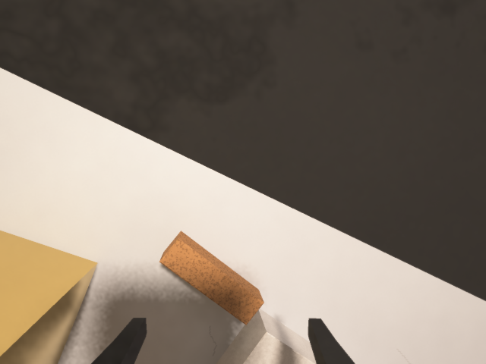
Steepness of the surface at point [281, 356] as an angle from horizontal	0 deg
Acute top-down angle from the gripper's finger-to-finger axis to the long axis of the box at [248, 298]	39 deg
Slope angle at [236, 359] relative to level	90 deg
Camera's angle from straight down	8 deg
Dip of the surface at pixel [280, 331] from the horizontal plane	90 deg
